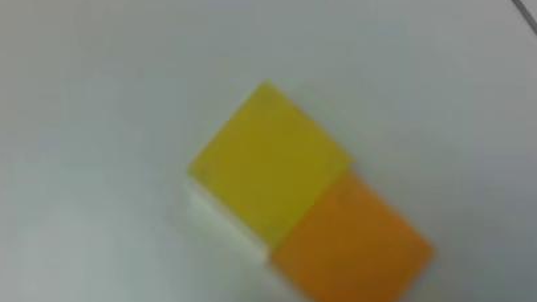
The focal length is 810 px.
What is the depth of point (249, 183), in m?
0.271
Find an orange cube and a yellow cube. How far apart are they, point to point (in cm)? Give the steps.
Orange cube: pixel (352, 253), depth ≈ 28.3 cm
Yellow cube: pixel (269, 166), depth ≈ 27.3 cm
Offset in the image plane ≈ 4.2 cm
Depth offset = 28.3 - 27.3 = 1.0 cm
Straight-line distance = √(offset in the image plane² + depth offset²) = √(4.2² + 1.0²) = 4.3 cm
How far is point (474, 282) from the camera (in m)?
0.310
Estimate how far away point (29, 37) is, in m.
0.314
